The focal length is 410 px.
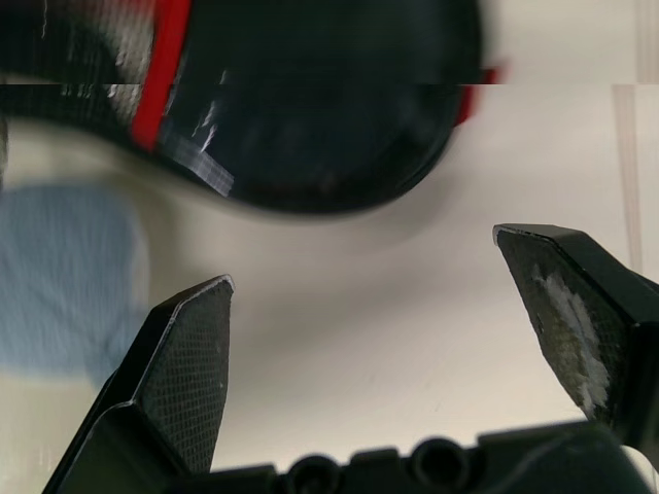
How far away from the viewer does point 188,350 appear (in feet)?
0.255

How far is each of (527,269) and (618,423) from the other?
0.035 meters

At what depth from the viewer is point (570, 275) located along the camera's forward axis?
73 millimetres

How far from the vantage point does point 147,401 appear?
62mm

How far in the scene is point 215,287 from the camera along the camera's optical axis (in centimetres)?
9.8

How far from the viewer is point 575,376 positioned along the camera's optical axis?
7.5 centimetres

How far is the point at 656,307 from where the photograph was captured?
0.061 metres

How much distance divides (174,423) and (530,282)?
0.077m

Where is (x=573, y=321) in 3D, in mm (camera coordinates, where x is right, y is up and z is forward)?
(46, -14, 74)

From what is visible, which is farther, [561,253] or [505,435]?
[561,253]

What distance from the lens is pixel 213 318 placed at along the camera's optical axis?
0.094 metres

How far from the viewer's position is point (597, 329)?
6.7 cm

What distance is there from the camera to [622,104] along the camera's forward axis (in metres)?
0.265

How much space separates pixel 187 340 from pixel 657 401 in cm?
7.8

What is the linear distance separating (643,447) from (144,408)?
0.254 feet

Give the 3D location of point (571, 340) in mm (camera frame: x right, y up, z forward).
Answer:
(46, -17, 75)

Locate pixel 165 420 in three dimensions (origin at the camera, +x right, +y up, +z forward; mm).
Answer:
(-26, -29, 66)

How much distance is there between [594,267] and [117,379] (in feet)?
0.271
